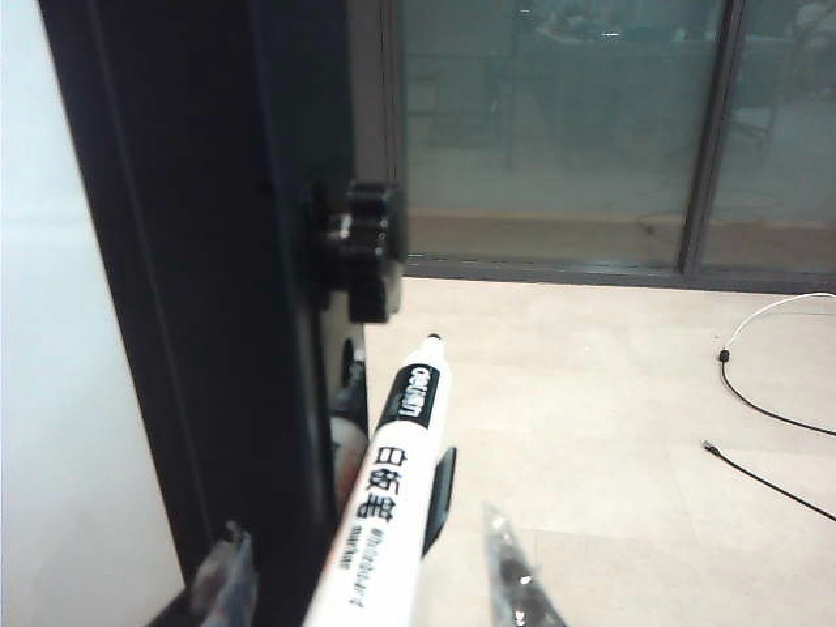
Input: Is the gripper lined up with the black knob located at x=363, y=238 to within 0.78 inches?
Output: No.
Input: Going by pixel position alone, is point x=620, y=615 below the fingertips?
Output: Yes.
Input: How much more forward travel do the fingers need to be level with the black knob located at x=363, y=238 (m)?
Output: 0.021 meters more.
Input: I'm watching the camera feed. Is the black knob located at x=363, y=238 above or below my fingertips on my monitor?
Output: The black knob located at x=363, y=238 appears above the fingertips in the picture.
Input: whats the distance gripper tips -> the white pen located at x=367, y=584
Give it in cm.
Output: The white pen located at x=367, y=584 is 0.6 centimeters away.
